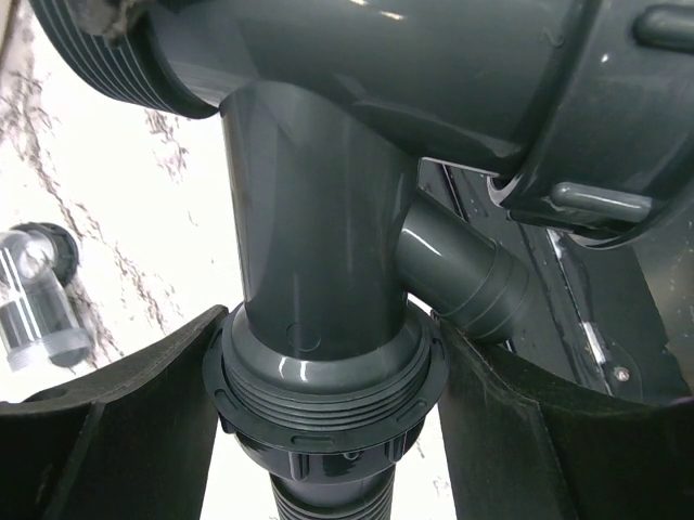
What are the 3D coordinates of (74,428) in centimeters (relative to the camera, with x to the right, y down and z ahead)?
(-4.1, 2.5, 6.3)

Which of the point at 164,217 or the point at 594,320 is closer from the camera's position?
the point at 594,320

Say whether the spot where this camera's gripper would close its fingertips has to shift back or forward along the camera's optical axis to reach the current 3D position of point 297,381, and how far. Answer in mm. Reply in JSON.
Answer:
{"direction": "back", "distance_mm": 52}

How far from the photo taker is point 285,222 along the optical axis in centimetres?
8.5

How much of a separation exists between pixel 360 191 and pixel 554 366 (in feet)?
1.115

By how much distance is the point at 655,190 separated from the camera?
2.50 inches

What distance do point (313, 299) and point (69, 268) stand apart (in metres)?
0.381

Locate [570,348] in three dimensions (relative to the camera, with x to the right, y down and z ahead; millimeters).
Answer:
(187, 70, 357)

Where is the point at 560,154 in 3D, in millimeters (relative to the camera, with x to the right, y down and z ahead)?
(33, -17, 65)

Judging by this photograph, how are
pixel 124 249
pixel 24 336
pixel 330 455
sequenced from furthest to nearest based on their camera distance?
pixel 124 249 > pixel 24 336 > pixel 330 455

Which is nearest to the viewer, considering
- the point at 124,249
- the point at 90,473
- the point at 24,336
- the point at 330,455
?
the point at 90,473

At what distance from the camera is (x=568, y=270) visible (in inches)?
14.26

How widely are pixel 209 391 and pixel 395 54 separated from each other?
89 millimetres

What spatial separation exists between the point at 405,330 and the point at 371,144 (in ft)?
0.164

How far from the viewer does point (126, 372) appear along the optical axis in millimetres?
89

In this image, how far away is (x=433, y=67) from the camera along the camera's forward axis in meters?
0.064

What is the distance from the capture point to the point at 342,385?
9.6 centimetres

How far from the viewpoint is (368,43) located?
0.063 meters

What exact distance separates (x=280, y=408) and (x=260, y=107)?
0.065 meters

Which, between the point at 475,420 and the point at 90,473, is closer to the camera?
the point at 90,473

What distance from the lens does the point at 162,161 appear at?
1.283 ft

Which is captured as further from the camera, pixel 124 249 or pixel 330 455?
pixel 124 249

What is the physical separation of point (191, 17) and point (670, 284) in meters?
0.419

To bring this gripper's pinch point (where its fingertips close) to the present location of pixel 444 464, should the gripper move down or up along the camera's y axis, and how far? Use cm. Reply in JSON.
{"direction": "down", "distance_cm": 14.8}

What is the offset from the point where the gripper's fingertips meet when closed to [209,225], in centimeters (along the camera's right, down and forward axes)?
(-12.0, -5.4, 23.4)

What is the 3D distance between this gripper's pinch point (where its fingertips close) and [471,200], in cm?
26.4

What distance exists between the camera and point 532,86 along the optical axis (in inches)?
2.44
